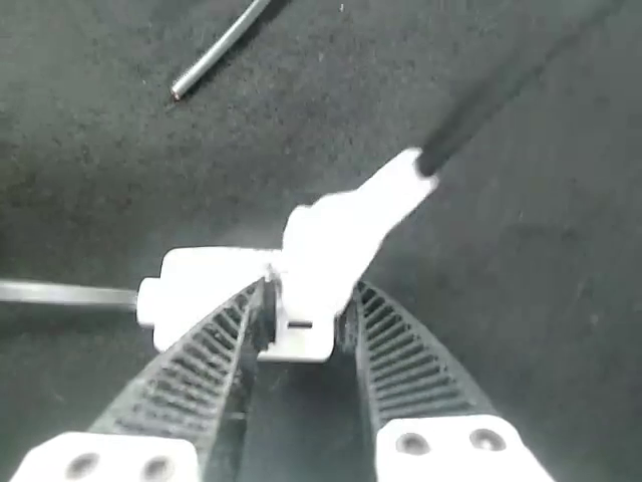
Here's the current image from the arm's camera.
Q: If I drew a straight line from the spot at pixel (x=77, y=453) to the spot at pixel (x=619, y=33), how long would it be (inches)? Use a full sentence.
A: From the spot at pixel (x=77, y=453) to the spot at pixel (x=619, y=33) it is 8.1 inches.
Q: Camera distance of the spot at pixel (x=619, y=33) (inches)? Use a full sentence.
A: The distance from the camera to the spot at pixel (x=619, y=33) comes out to 6.5 inches.
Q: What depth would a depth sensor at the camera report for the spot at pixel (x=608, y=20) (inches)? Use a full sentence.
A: The depth of the spot at pixel (x=608, y=20) is 6.5 inches.
